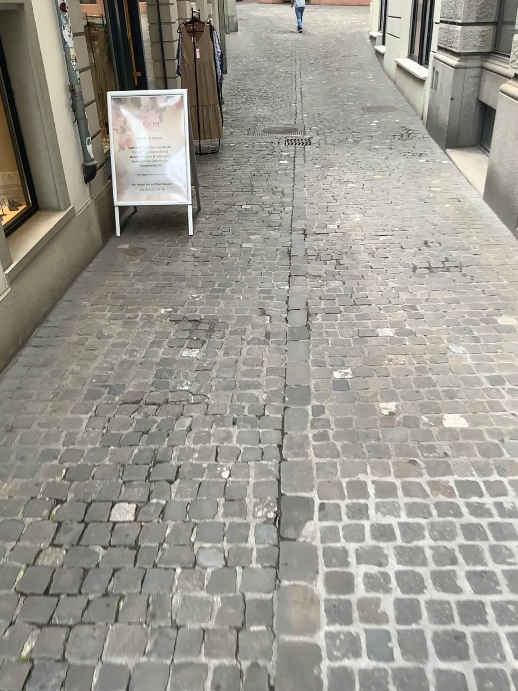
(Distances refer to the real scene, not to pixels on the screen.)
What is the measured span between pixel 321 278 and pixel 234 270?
2.02 ft

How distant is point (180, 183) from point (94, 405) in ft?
8.68

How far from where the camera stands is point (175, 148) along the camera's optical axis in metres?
4.86

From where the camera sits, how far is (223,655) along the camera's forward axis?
1555 mm

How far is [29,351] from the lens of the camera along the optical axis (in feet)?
10.1

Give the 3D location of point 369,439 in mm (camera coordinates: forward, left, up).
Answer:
(2367, -461, -420)

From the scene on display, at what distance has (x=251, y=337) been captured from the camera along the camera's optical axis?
320cm

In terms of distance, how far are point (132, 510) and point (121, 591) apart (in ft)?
1.12

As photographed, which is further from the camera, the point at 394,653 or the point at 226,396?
the point at 226,396

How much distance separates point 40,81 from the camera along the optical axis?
360 cm

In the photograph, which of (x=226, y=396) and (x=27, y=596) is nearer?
(x=27, y=596)

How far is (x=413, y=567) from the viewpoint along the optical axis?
181 cm

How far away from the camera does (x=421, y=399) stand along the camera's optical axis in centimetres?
260

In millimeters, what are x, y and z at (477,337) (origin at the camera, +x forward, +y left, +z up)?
(3080, -1179, 3)

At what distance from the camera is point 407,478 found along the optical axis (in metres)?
2.15

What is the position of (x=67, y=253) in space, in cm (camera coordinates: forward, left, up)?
(385, 128, 57)

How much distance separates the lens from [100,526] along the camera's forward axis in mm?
2006

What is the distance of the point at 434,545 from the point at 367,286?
7.02 ft

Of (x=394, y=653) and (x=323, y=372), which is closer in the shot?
(x=394, y=653)

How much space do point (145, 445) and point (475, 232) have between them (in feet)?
11.2

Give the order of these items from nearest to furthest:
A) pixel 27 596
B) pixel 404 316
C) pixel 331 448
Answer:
pixel 27 596 < pixel 331 448 < pixel 404 316

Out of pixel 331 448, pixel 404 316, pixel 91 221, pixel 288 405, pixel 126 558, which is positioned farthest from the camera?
pixel 91 221

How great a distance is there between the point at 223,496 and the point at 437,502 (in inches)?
30.1
